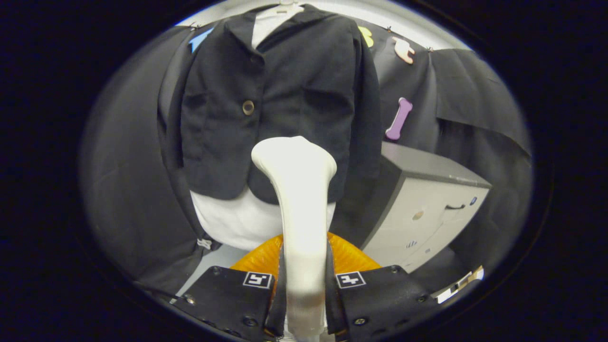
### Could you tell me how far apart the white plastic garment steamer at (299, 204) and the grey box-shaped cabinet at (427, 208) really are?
0.363 m.

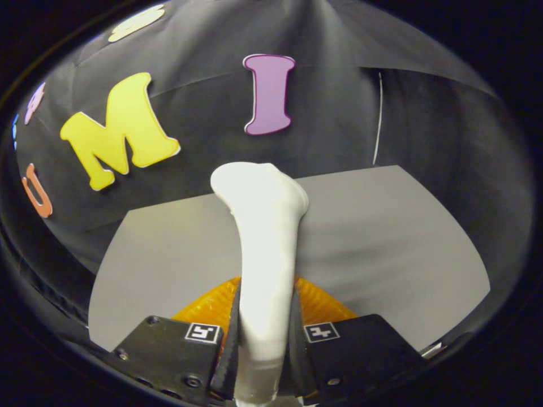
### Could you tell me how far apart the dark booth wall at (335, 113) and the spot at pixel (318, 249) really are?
0.501 m.

